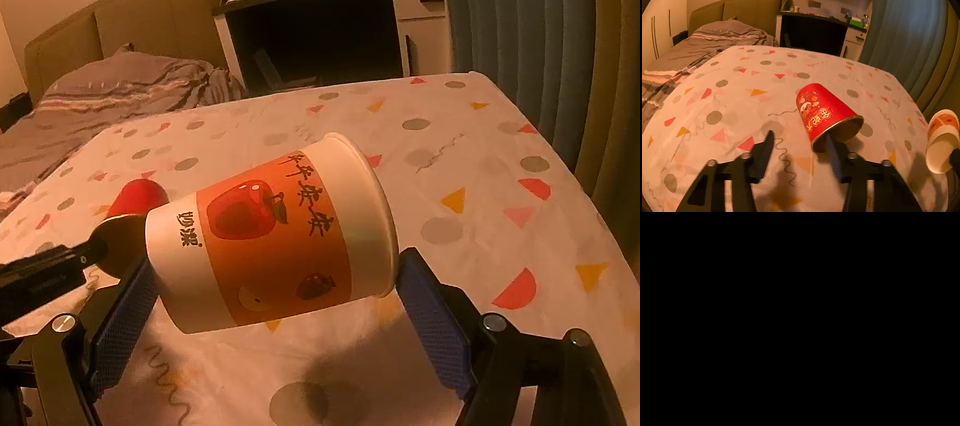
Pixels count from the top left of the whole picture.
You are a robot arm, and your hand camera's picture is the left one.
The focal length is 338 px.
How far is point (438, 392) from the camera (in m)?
0.13
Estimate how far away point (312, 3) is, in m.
1.33
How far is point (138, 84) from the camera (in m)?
1.47
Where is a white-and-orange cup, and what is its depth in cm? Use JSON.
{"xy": [274, 242], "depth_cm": 9.7}
